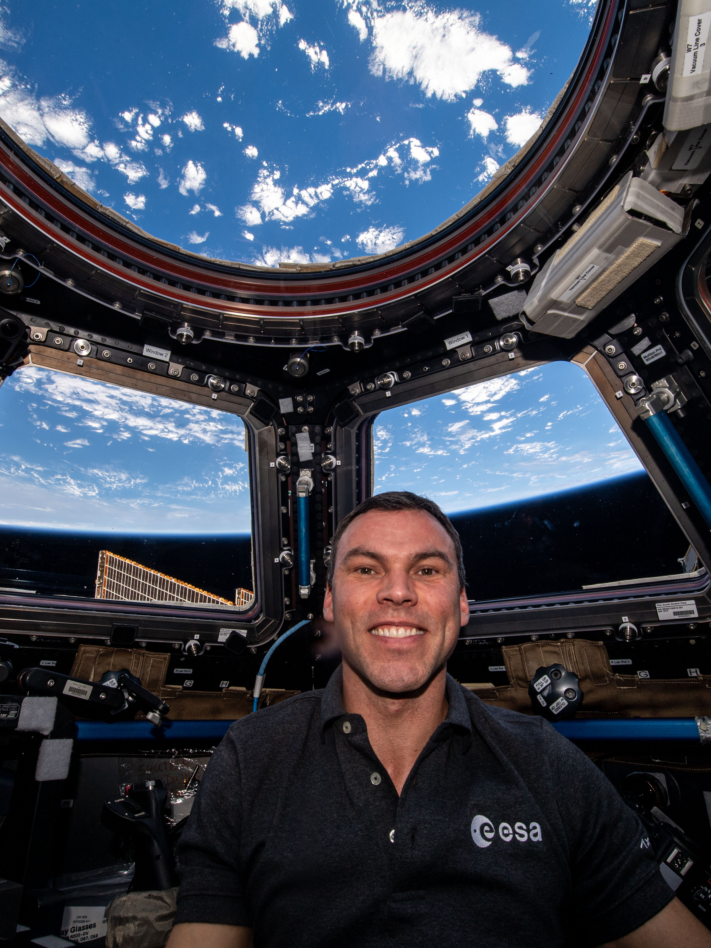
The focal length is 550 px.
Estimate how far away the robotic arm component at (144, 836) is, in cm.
82.3
